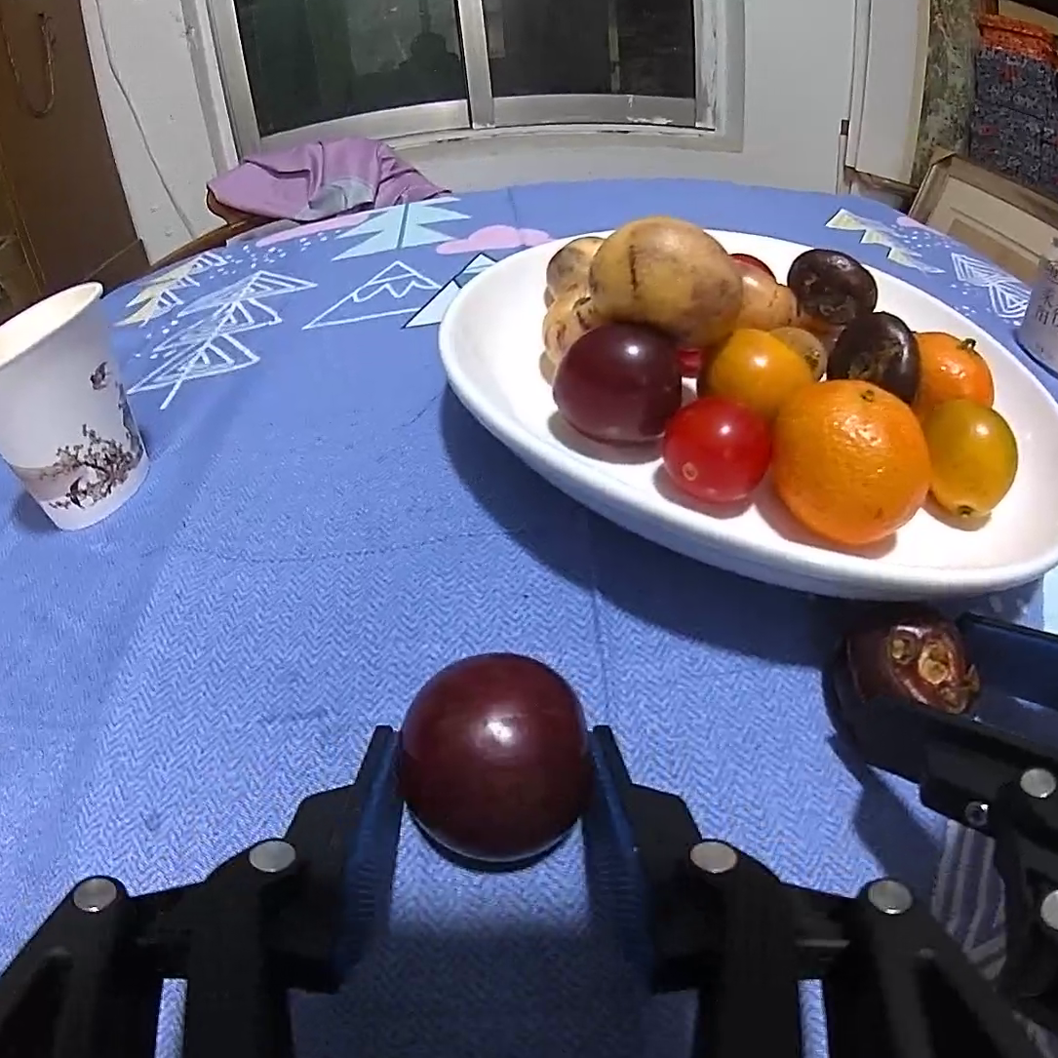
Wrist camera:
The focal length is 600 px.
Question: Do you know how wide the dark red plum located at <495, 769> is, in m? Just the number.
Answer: 0.035

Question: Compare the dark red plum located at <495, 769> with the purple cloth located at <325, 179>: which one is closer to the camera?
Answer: dark red plum

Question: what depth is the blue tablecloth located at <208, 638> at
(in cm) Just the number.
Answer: 15.9

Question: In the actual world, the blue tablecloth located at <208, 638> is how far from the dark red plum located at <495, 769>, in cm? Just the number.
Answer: 10.3

